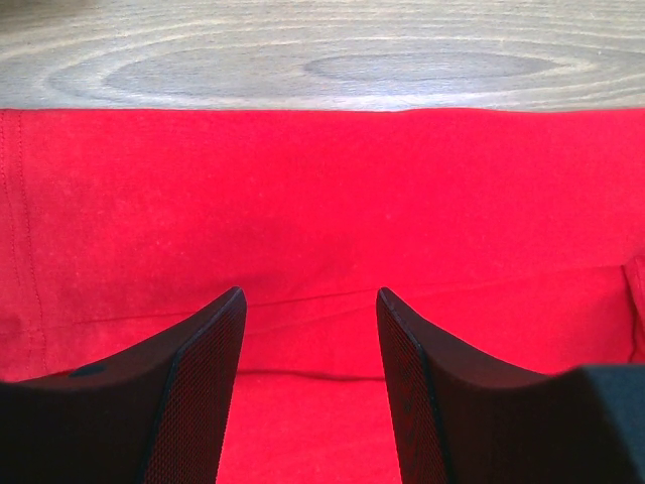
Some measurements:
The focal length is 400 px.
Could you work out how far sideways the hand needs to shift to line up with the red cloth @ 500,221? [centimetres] 11.4 to the right
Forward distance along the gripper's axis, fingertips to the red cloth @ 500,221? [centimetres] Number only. 8.6
